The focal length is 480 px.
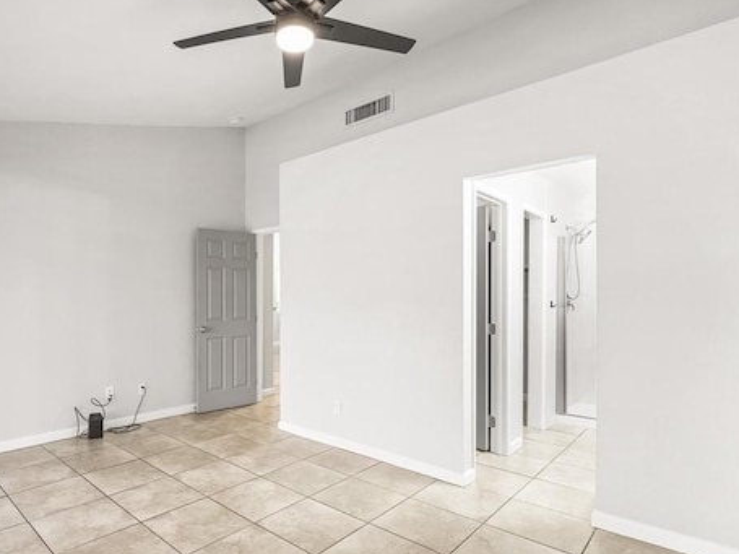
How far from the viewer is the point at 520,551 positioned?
264cm

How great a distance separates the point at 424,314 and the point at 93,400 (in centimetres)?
343

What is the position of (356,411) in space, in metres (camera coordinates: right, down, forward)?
(-0.12, 1.18, 4.16)

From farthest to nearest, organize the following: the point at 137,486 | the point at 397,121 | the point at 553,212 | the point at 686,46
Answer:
the point at 553,212 > the point at 397,121 > the point at 137,486 > the point at 686,46

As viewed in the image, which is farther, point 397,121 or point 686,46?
point 397,121

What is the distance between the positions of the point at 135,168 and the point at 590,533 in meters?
5.04

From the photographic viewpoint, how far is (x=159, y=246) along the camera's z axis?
5.11 meters

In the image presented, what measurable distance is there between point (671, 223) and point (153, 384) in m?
4.81

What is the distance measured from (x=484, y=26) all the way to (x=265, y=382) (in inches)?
186

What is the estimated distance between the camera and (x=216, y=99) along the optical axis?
4.42 meters

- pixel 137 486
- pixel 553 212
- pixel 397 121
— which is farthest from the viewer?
pixel 553 212

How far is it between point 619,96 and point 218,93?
3.15 meters

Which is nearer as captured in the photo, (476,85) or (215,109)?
(476,85)

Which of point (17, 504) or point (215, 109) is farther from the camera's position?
point (215, 109)

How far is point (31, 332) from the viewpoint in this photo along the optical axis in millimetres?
4192

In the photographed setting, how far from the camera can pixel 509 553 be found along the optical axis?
2.61 meters

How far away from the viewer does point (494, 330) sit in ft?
13.9

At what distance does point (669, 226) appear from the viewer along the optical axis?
276 centimetres

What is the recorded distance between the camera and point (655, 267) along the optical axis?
2803 millimetres

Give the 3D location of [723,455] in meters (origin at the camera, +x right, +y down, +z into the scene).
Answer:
(1.80, 0.92, 2.58)

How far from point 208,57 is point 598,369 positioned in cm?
339

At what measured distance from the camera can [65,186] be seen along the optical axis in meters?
4.43

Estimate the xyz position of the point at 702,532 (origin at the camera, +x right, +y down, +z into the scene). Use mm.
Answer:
(1733, 1342, 2616)
